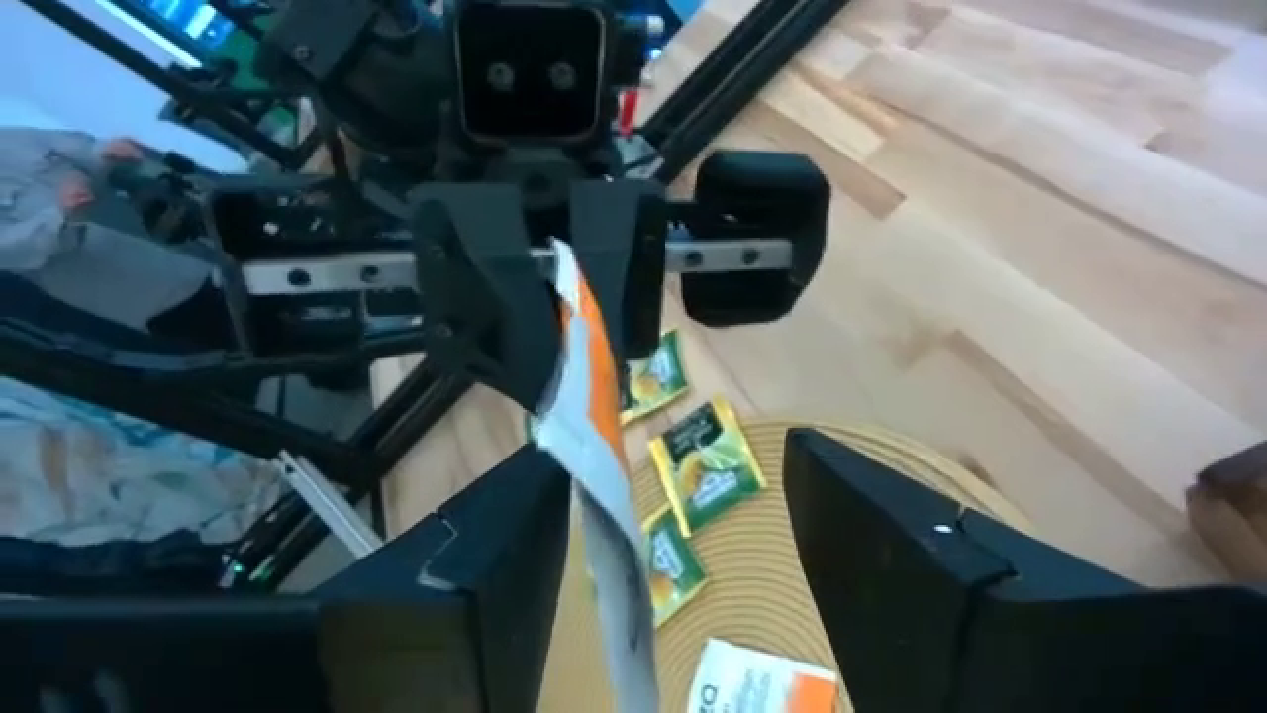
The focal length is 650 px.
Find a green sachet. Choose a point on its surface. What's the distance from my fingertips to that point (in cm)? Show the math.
Where the fingertips would meet: at (691, 462), depth: about 10.9 cm
Green sachet: at (701, 454), depth: about 42.6 cm
Ahead = object depth - fingertip depth = 42.6 - 10.9 = 31.7 cm
Right of the fingertips: about 3.7 cm
Down from the fingertips: about 4.9 cm
Straight-line distance = sqrt(ahead^2 + right^2 + down^2) = sqrt(31.7^2 + 3.7^2 + 4.9^2) = 32.3 cm
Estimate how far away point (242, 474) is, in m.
2.854
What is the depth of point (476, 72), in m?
0.191
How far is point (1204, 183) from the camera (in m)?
0.313
